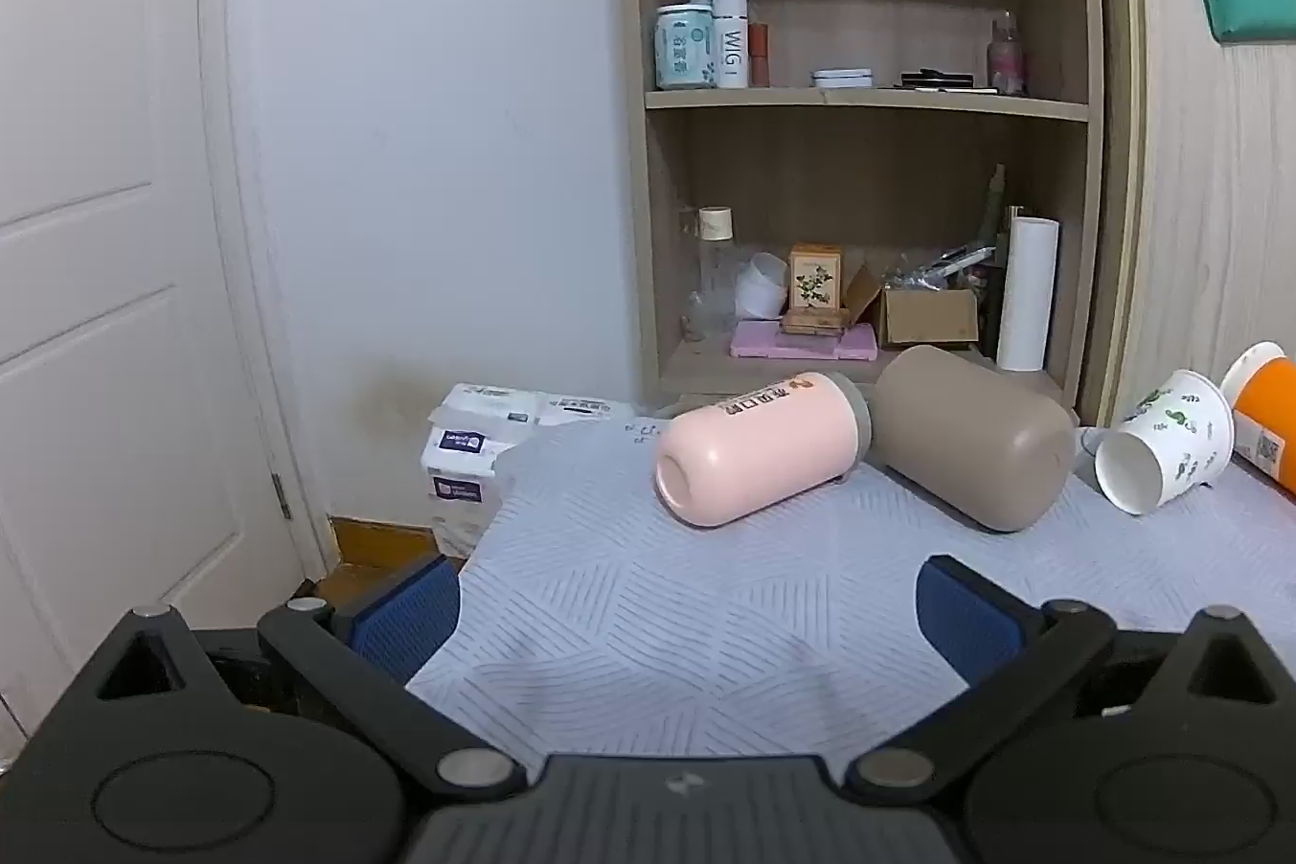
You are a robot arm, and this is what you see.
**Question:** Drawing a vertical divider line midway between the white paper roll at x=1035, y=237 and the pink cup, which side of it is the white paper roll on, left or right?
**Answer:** right

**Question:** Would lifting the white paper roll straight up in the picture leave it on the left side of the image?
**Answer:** no

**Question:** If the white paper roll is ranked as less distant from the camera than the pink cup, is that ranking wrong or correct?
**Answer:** wrong

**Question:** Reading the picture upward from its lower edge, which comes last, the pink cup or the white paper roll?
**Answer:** the white paper roll

